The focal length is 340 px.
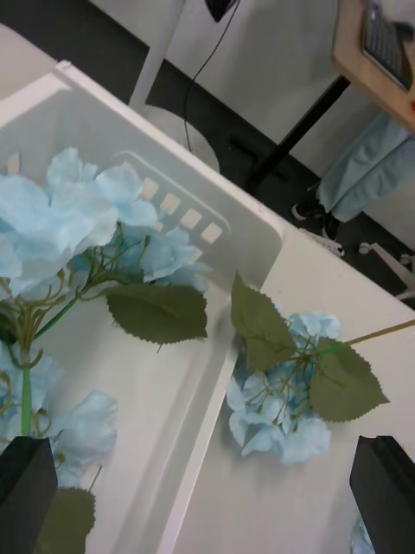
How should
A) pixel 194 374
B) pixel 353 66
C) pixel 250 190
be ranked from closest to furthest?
1. pixel 194 374
2. pixel 353 66
3. pixel 250 190

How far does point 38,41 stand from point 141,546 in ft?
6.204

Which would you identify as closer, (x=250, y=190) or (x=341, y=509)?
(x=341, y=509)

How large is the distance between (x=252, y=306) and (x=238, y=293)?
1.63 inches

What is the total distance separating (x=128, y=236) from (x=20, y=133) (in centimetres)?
10.6

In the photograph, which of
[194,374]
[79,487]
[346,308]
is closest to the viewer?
[79,487]

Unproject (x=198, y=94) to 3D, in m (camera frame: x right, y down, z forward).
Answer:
(-0.040, -1.006, 1.858)

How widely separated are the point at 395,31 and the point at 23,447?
61.69 inches

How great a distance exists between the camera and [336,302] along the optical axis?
0.509 m

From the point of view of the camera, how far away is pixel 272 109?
1.846 metres

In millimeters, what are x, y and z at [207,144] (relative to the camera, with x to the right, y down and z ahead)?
(7, -637, 1630)

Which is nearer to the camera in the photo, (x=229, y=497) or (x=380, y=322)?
(x=229, y=497)

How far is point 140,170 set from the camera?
31.6 cm

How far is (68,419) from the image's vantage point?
0.752ft

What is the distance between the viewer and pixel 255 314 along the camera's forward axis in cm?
36.1

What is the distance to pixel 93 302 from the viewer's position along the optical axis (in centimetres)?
31.7

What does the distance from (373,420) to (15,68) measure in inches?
24.71

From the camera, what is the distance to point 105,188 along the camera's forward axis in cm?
24.2

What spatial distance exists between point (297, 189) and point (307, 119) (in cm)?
55.7

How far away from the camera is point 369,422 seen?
1.428 feet

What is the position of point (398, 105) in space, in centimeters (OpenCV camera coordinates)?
(50.7, -45.3, 88.3)

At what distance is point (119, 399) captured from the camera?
29.1cm

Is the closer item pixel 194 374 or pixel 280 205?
pixel 194 374
